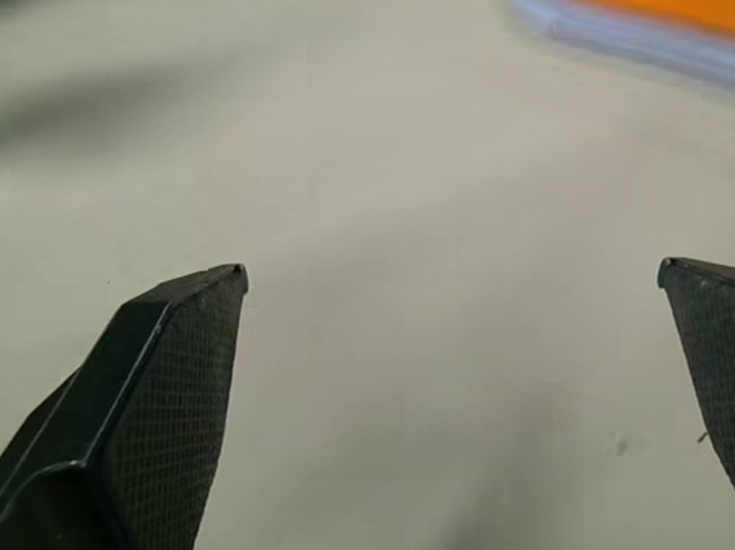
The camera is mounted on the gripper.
### Which one is closer up, the spot at pixel <717, 90> or the spot at pixel <151, 486>?
The spot at pixel <151, 486>

### What is the distance between the spot at pixel <723, 342> and the spot at pixel <717, 90>, measured point to point? Measure in mm.
311 mm

### Looking at this photo, what's the depth of the spot at pixel <170, 512>? Measure in mm.
70 mm

### For this image, determine the depth of the spot at pixel <723, 342>. Measure in mm.
81 mm

